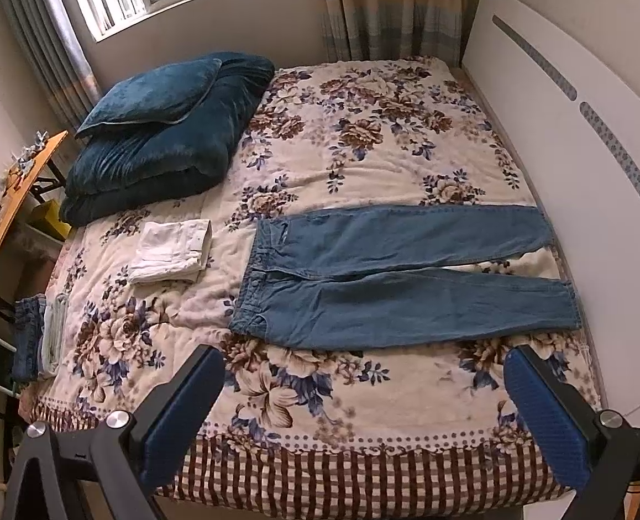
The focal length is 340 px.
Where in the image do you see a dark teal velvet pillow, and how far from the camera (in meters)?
(150, 98), 1.061 meters

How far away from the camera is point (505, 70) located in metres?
1.11

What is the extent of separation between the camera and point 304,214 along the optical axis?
1.05m

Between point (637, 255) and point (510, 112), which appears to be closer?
point (637, 255)

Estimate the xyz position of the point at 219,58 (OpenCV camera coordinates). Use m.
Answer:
(-0.500, -0.925, 1.341)

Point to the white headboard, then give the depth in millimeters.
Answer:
(608,180), 633 millimeters

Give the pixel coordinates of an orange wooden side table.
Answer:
(1, 215)

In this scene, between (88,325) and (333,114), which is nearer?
(88,325)

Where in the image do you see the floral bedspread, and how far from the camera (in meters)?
[376, 137], 1.180 meters

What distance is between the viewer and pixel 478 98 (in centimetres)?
131.5

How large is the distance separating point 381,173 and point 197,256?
64.4 centimetres

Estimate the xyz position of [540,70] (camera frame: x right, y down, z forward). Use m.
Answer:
(0.754, -0.673, 0.869)

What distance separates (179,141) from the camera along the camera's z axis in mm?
1025

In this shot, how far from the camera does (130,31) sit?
144.8cm

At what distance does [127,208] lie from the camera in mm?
1171

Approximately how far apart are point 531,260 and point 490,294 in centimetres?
17.7

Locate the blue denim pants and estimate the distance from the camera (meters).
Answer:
(393, 280), 0.873 meters

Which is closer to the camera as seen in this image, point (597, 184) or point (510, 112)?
point (597, 184)

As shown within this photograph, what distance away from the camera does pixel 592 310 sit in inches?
27.83

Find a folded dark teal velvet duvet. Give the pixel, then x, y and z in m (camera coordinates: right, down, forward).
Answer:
(161, 153), at (-0.549, -0.349, 1.024)

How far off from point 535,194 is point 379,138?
60.0 cm

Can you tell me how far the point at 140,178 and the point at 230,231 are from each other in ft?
1.35

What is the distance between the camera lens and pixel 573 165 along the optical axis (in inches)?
30.57
